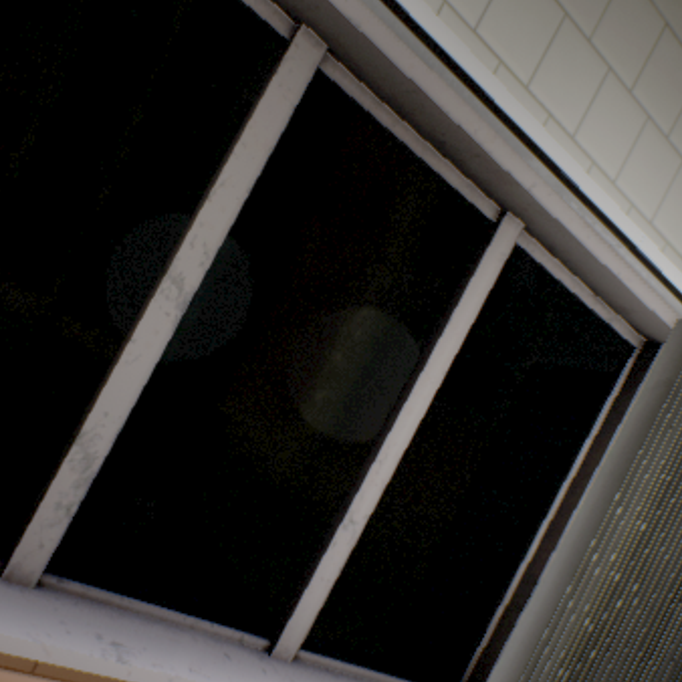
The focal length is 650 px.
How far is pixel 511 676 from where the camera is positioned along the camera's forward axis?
2350 millimetres

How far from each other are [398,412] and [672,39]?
148 cm

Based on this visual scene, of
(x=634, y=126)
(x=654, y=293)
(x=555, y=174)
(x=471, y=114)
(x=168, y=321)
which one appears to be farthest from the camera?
(x=654, y=293)

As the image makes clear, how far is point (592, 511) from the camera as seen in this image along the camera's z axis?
2.44 m

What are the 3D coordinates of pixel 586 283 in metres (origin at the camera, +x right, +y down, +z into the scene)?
(0.85, -0.21, 2.55)

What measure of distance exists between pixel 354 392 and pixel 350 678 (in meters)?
1.02

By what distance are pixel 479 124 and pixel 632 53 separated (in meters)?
0.67

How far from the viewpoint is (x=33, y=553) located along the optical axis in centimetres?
154

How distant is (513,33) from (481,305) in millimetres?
816

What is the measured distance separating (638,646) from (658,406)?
0.98 m

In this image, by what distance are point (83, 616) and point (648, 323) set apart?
87.3 inches

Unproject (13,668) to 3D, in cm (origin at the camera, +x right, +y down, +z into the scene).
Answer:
(-79, 79, 144)

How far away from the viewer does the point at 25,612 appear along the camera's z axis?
1440mm

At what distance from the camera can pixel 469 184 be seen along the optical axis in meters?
2.16

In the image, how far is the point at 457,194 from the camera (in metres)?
2.16

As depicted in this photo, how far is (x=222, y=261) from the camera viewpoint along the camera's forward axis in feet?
5.70

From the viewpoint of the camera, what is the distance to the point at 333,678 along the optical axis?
219 centimetres

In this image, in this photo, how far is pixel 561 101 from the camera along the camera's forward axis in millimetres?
2083

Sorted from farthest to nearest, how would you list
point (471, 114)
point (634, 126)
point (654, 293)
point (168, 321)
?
point (654, 293)
point (634, 126)
point (471, 114)
point (168, 321)

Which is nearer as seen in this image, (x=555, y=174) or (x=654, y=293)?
(x=555, y=174)

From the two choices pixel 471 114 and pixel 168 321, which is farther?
pixel 471 114

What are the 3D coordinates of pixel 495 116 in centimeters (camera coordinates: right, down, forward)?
(39, -60, 184)

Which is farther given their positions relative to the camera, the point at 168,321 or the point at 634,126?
the point at 634,126
